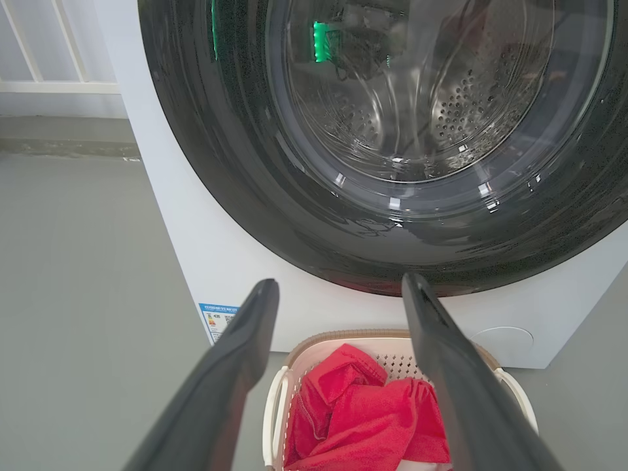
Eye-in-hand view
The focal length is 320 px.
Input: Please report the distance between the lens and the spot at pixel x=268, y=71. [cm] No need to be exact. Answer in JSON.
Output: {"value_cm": 27}
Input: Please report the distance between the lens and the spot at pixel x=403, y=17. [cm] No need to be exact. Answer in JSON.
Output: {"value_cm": 25}
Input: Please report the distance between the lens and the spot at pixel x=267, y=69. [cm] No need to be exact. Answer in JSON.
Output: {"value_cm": 27}
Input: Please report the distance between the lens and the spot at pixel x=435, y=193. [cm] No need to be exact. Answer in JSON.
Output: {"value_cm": 33}
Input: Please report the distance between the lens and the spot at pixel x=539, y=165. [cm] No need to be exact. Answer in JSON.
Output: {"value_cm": 28}
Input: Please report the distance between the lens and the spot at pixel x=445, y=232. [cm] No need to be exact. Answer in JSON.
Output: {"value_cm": 33}
